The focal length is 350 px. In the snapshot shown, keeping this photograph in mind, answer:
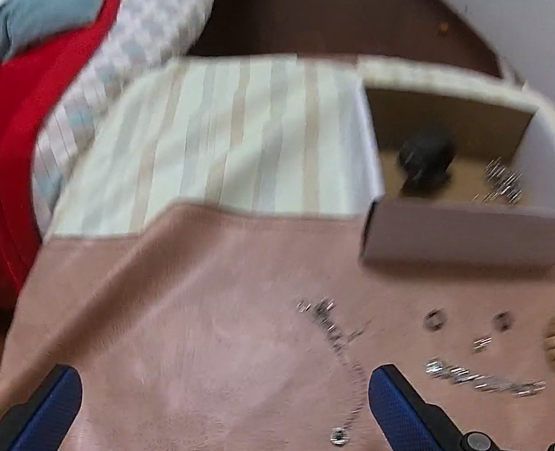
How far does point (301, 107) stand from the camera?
1.079ft

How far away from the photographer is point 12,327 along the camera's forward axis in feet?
0.73

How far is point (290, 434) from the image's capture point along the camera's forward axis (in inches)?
7.14

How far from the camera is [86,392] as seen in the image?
194 mm

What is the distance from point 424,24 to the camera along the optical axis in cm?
142.1

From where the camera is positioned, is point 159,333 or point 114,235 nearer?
point 159,333

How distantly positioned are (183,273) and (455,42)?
1685 mm

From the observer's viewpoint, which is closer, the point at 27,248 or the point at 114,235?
the point at 114,235

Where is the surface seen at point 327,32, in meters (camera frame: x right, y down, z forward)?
(0.244, -0.838, 1.360)

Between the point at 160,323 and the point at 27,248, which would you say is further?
the point at 27,248

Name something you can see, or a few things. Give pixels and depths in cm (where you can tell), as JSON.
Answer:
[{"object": "open cardboard box", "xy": [472, 225], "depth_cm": 19.3}, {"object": "silver chain bracelet", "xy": [484, 380]}, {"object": "pink cloth", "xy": [221, 391], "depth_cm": 19.7}, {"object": "thin silver necklace", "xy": [336, 342]}]

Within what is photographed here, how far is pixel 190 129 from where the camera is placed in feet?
1.08

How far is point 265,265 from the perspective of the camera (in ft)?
0.81

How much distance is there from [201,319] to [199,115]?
0.700ft

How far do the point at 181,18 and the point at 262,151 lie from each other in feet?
1.44

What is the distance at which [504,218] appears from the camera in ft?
0.60

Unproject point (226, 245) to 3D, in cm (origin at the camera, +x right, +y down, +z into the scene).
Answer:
(-3.7, 1.5, 25.4)

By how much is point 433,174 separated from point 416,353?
0.14m
